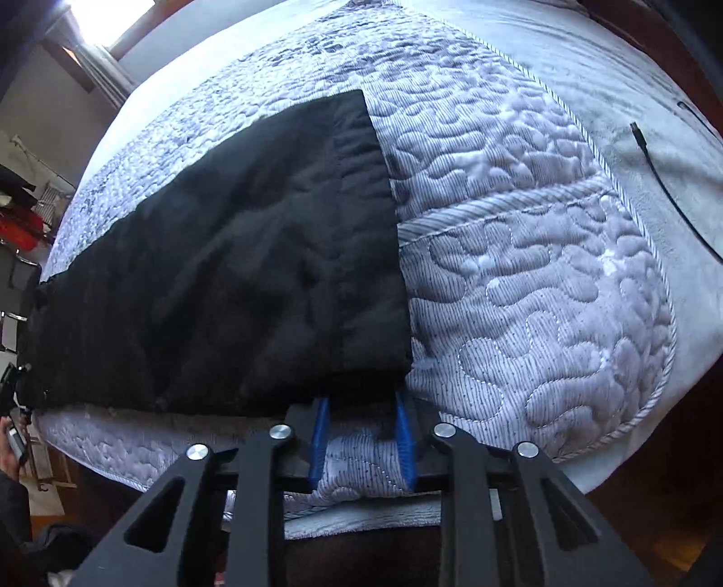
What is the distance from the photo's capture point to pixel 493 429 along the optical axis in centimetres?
9.2

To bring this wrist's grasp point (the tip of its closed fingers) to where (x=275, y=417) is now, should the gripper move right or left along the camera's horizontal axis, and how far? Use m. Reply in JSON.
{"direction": "left", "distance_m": 0.045}

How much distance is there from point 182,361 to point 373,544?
139 millimetres

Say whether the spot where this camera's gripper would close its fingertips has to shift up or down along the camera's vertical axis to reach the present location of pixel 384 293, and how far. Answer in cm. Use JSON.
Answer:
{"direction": "up", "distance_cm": 4.2}

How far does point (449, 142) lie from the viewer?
0.508 feet

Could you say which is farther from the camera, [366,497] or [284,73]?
[284,73]

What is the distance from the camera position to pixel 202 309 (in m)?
0.129

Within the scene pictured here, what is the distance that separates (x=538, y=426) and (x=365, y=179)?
5.47 inches

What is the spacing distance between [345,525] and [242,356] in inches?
3.60

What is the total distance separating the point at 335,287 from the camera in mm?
112

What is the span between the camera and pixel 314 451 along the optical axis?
2.93 inches

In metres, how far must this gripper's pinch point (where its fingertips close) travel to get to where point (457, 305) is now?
0.060

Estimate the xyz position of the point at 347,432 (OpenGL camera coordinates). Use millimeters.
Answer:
(-6, -55, -114)

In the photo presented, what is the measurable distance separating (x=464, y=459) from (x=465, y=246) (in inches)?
4.36

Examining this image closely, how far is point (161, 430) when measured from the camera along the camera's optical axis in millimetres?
163

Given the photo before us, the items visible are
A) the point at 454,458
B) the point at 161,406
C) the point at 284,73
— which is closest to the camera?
the point at 454,458

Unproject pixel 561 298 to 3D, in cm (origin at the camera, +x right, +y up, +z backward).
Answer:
(9.9, 0.5, -11.3)

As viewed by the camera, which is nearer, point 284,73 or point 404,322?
point 404,322

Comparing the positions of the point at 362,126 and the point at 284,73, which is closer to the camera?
the point at 362,126

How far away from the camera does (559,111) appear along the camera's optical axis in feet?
0.463

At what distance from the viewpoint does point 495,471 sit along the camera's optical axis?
6.3 centimetres

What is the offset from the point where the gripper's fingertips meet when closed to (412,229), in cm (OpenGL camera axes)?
(2.7, 8.0, -2.2)

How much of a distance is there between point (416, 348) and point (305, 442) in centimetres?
7.0

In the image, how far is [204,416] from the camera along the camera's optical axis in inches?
6.00

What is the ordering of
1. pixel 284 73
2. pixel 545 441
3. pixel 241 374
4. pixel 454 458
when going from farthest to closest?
pixel 284 73
pixel 241 374
pixel 545 441
pixel 454 458

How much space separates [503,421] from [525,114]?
21.2 cm

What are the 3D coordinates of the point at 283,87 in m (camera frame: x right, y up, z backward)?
(-0.095, 0.267, -0.249)
